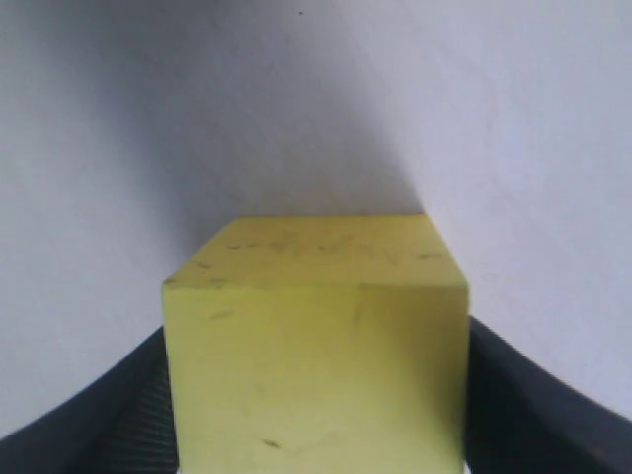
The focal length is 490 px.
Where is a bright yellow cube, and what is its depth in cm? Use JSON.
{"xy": [316, 297], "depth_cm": 9.4}
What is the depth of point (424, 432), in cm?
9.8
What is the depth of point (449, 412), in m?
0.097
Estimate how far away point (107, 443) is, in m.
0.086
